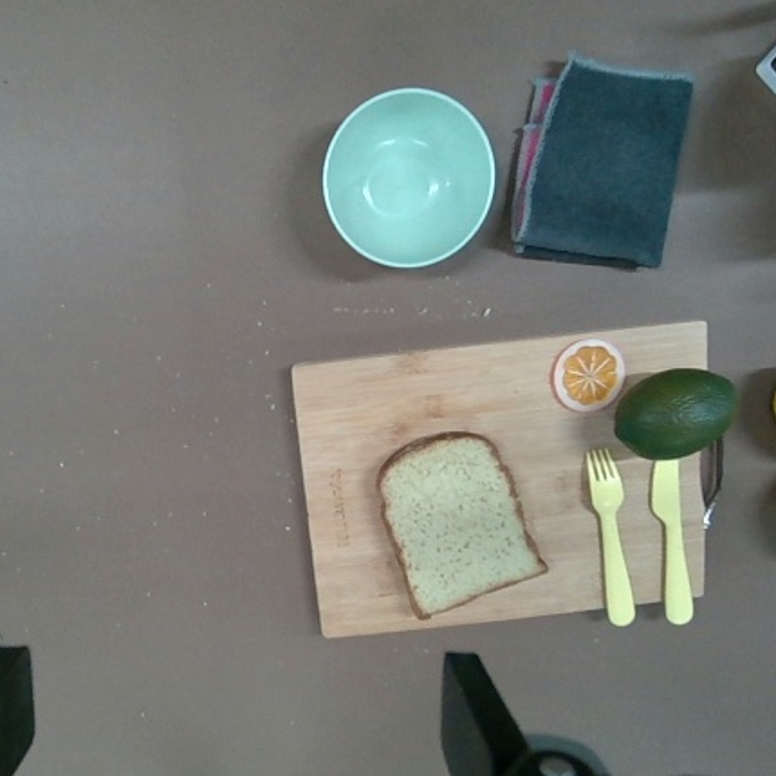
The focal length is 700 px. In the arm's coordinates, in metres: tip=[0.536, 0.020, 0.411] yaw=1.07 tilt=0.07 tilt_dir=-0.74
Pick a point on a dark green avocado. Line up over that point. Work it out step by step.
Dark green avocado: at (674, 412)
Spot straight below the gripper: (279, 395)
Offset right in the picture ≈ 0.286 m
Offset up in the picture ≈ -0.005 m
Picture right, in the arm's axes = (cos(yaw), sin(yaw)) = (cos(1.07), sin(1.07)) = (0.480, 0.877)
Picture up, in the arm's axes = (-sin(yaw), cos(yaw)) = (-0.877, 0.480)
Move = offset right * picture right + offset up * picture up = 0.286 * (0.480, 0.877) + (-0.005) * (-0.877, 0.480) = (0.142, 0.248) m
Goal = tip + move = (0.536, 0.020) + (0.142, 0.248) = (0.678, 0.268) m
Distance to move = sqrt(0.142^2 + 0.248^2) = 0.286 m
Lined up before the move (within 0.02 m)? 0.286 >= 0.02, so no
